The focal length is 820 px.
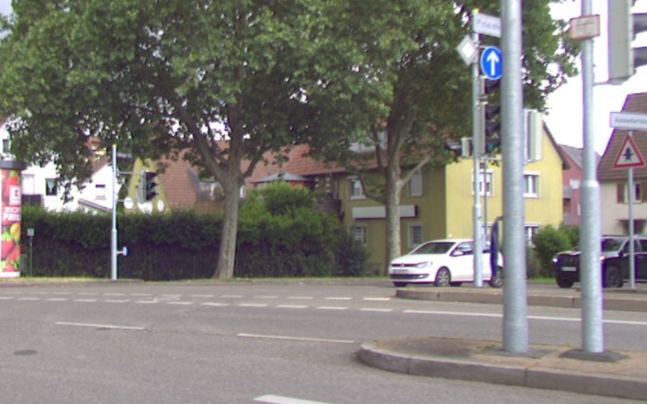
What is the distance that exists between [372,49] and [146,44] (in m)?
7.71

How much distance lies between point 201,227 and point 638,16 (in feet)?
106

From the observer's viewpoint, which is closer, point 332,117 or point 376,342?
point 376,342

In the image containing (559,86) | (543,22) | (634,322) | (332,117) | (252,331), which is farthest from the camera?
(332,117)

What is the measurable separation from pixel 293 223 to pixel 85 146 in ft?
43.5

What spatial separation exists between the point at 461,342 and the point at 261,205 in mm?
38063

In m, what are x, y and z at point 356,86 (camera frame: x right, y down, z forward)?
(0.88, -3.41, 25.69)

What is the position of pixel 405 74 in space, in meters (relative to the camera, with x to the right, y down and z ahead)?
(2.74, -4.36, 30.15)

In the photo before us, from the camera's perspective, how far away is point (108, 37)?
2543 centimetres

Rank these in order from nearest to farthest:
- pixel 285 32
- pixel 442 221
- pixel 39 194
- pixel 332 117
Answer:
pixel 285 32 < pixel 332 117 < pixel 442 221 < pixel 39 194

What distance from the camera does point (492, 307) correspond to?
43.2 feet

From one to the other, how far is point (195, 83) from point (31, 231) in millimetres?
16765

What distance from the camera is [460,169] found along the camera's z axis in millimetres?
46863

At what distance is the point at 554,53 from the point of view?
99.0ft

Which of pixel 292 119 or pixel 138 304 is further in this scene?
pixel 292 119

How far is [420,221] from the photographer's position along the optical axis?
4750 centimetres

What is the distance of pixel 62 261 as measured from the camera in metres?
38.0

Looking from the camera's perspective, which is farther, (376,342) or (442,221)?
(442,221)

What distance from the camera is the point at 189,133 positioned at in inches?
1405

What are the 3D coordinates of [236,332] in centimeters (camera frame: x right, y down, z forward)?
(-109, 158, 1027)

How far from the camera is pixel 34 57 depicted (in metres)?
24.9

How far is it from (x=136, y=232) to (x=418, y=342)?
3078 cm

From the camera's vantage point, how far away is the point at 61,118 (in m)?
30.9
